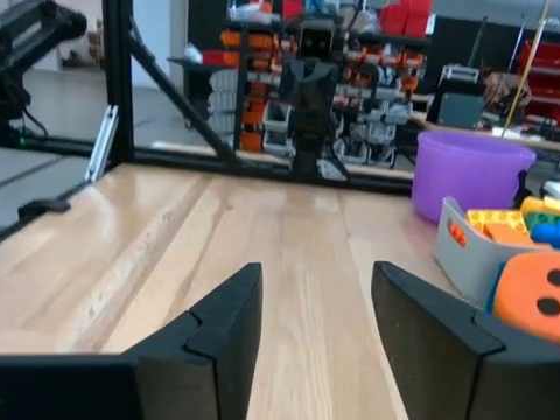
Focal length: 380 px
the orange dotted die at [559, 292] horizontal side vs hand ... right
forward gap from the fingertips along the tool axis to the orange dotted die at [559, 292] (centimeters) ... 16
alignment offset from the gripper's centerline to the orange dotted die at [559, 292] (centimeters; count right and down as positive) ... (21, 11)
